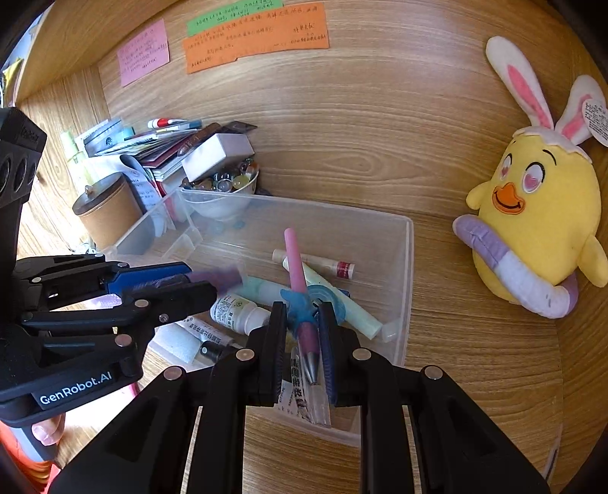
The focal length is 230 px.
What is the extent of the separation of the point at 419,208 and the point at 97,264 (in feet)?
1.154

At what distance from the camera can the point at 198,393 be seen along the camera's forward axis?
2.54 inches

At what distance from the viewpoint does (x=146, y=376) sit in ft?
0.537

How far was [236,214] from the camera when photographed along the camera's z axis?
9.54 inches

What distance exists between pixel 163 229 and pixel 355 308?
0.221m

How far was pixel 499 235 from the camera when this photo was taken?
0.468 feet

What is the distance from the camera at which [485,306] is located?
180 mm

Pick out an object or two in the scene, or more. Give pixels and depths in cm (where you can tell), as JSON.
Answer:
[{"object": "box", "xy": [409, 266], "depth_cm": 13.9}, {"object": "bottle", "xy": [224, 275]}, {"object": "pink pen", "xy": [292, 258], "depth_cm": 14.8}]

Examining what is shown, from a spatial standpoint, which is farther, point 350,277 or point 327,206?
point 350,277

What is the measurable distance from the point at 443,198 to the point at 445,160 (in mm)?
55

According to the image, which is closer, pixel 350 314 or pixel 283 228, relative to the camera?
pixel 350 314

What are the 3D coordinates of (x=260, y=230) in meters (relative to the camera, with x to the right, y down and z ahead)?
(-0.042, -0.024, 0.252)

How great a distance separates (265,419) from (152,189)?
0.303m

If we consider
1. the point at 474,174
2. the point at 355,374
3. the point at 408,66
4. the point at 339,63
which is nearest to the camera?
the point at 355,374

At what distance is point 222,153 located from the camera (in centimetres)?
24.7

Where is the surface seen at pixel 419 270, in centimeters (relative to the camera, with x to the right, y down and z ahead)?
(12.6, 1.9, 22.5)

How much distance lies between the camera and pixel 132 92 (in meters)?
0.273

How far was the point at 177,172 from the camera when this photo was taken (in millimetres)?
277
